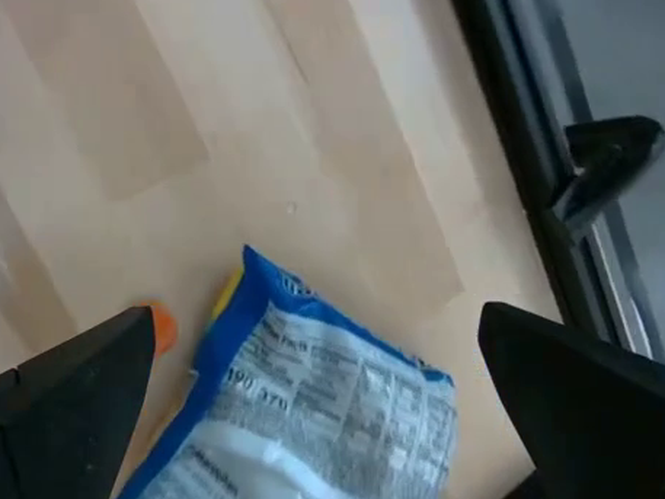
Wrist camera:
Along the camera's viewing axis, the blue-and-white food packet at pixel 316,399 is 0.181m out.
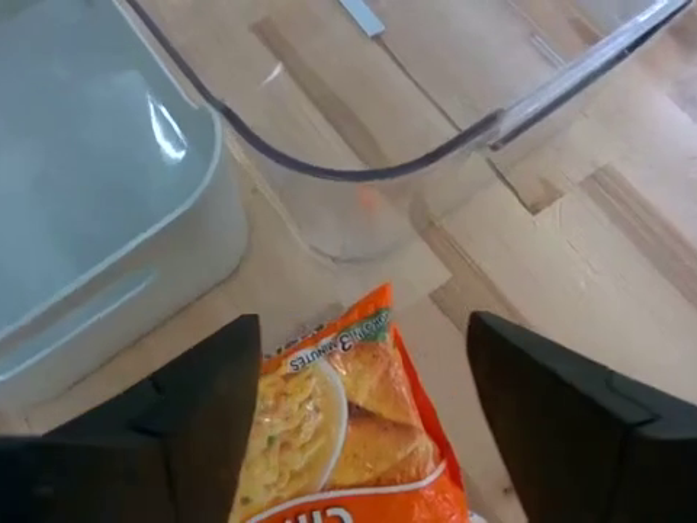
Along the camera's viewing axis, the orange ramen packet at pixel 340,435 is 0.146m out.
